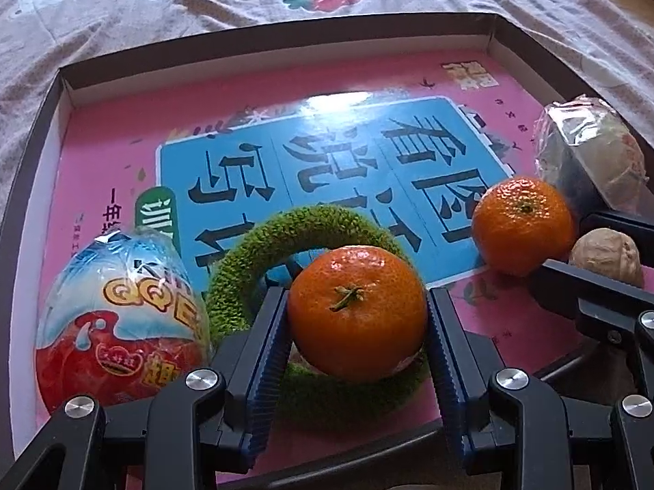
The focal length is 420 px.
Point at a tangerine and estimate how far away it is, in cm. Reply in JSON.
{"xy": [359, 314], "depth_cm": 9.8}
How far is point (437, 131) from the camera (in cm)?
22.5
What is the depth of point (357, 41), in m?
0.261
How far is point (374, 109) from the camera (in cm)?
23.2
